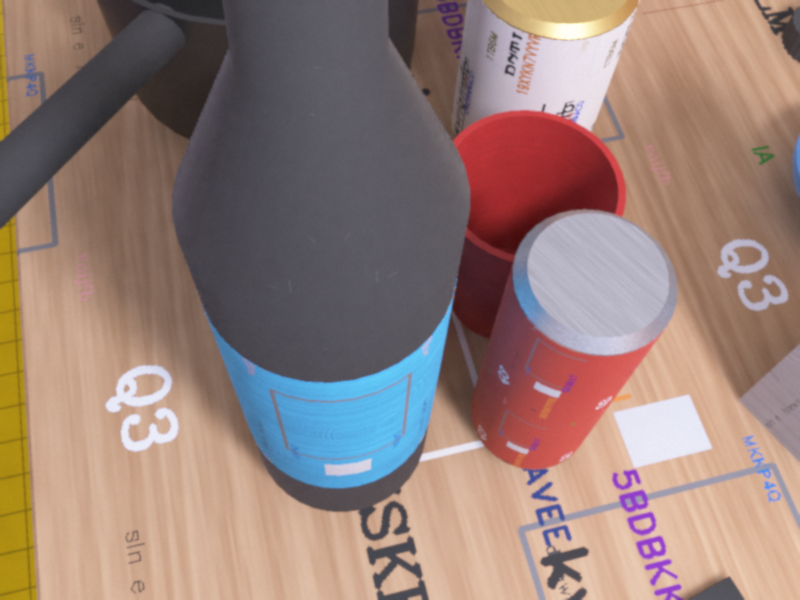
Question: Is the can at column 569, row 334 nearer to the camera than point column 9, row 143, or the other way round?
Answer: The can at column 569, row 334.

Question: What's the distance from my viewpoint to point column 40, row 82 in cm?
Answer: Approximately 46.8 centimeters.

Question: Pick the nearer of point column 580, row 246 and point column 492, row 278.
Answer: Point column 580, row 246.

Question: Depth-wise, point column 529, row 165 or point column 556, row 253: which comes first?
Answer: Point column 556, row 253.

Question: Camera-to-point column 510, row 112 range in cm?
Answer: Approximately 35.1 centimeters.

